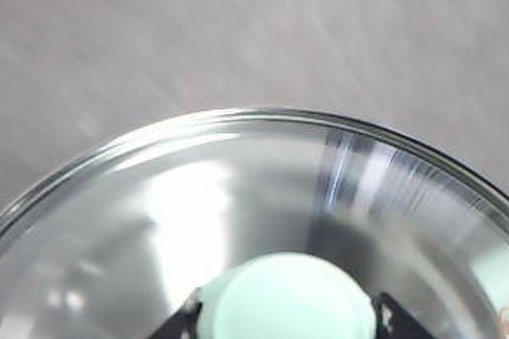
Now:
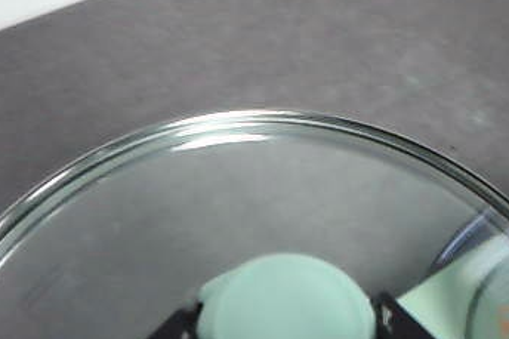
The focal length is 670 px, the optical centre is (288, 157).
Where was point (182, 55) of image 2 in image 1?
out of view
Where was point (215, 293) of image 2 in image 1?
moved
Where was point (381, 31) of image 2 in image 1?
out of view
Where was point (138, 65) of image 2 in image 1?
out of view
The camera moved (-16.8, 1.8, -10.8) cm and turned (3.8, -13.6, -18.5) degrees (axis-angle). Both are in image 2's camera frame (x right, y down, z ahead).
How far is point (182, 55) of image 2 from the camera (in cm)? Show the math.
In image 1: out of view, so can't triangulate
Depth by eye ~ 55.4 cm
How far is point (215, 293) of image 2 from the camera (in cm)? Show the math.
In image 1: it moved, so can't triangulate
Depth by eye ~ 11.3 cm
